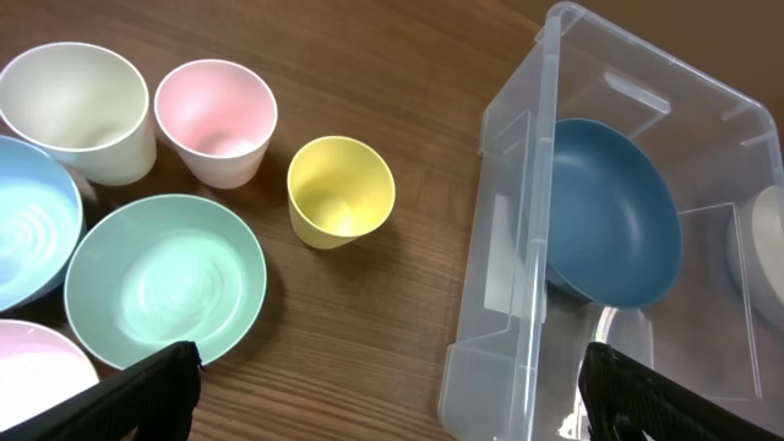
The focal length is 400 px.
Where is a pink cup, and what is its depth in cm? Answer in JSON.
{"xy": [216, 108], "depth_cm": 31.4}
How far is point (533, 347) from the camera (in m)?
0.238
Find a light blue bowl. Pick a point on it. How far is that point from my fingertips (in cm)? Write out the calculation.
Where the fingertips would meet: pixel (388, 361), depth ≈ 9.5 cm
Light blue bowl: pixel (42, 219), depth ≈ 28.5 cm
Ahead = object depth − fingertip depth = 28.5 − 9.5 = 19.0 cm
Right of the fingertips ≈ -25.3 cm
Down from the fingertips ≈ -3.5 cm
Total distance = √(ahead² + right² + down²) = √(19.0² + (-25.3)² + (-3.5)²) = 31.8 cm
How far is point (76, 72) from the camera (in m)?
0.262
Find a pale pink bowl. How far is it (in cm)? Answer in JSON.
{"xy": [47, 373], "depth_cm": 25.9}
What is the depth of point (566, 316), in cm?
41.0
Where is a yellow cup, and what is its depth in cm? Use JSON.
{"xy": [341, 183], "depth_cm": 34.2}
